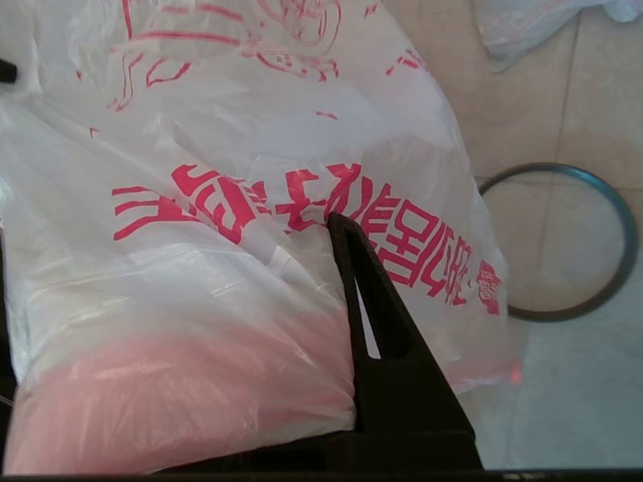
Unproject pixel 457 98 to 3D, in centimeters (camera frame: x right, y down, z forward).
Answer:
(22.5, -23.8, 74.0)

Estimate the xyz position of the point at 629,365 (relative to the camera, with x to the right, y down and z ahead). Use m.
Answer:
(0.475, 0.194, 0.699)

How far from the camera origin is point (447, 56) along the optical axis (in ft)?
2.422

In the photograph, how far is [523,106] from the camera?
70.9 cm

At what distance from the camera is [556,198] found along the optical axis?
70.7 centimetres

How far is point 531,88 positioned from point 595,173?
0.164 metres

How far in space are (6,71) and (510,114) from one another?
0.694 m

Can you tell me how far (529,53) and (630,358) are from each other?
19.65 inches

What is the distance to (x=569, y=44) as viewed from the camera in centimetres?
68.1

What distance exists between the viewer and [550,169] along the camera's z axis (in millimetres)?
702

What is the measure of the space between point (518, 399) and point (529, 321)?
139mm

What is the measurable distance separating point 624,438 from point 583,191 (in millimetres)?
396

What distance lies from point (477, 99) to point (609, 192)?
0.795 ft

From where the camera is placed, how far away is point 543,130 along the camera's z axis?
2.309 feet

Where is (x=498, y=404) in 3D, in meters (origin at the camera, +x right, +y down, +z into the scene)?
(0.307, 0.285, 0.772)

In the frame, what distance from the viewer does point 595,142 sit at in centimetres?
68.3

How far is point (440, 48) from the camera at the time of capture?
2.428ft

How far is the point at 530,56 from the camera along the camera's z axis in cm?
69.8
